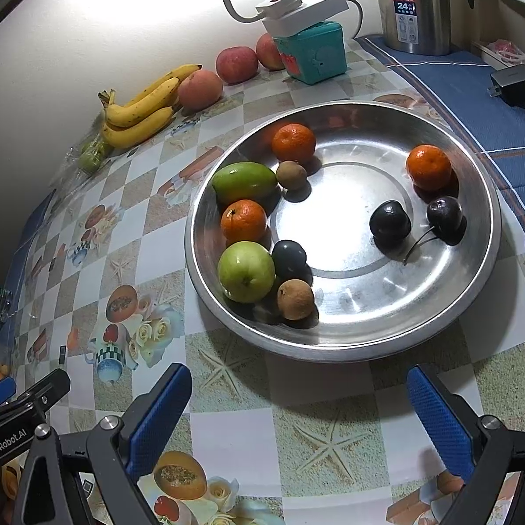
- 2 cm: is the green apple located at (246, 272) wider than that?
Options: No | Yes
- Yes
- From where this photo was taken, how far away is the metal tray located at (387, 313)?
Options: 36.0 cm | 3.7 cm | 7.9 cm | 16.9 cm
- 16.9 cm
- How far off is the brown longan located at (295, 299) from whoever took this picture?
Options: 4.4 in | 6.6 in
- 6.6 in
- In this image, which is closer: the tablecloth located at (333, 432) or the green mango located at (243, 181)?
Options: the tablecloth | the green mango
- the tablecloth
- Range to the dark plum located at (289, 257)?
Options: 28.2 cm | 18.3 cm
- 18.3 cm
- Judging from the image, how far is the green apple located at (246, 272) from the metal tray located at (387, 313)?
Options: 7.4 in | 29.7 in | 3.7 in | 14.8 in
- 3.7 in
